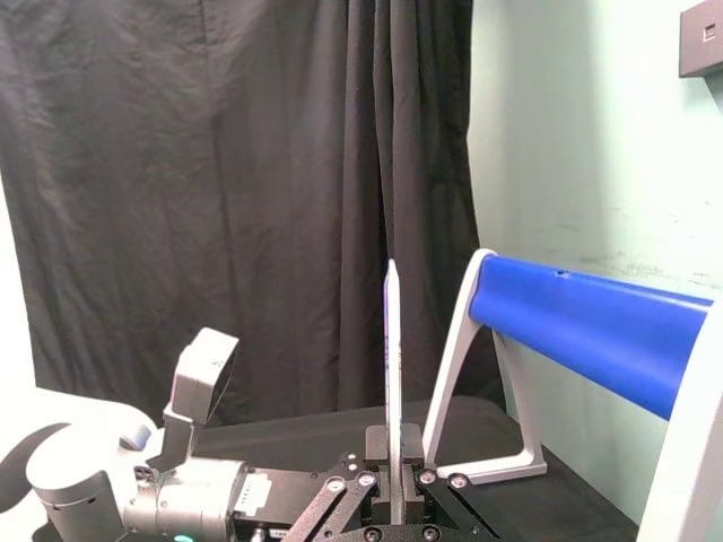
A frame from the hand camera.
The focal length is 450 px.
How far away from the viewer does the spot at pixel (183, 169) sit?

roughly 120.2 centimetres

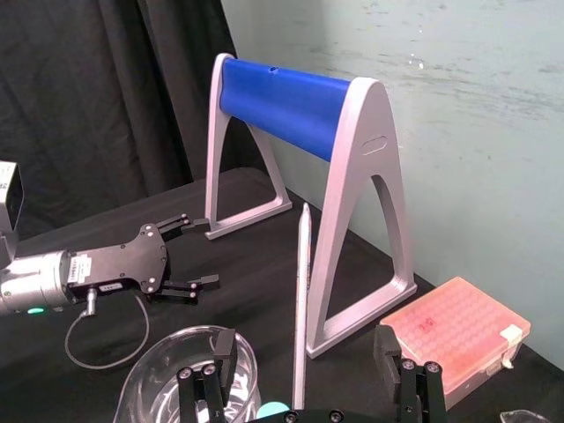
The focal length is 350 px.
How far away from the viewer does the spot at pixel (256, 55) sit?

roughly 115.2 centimetres

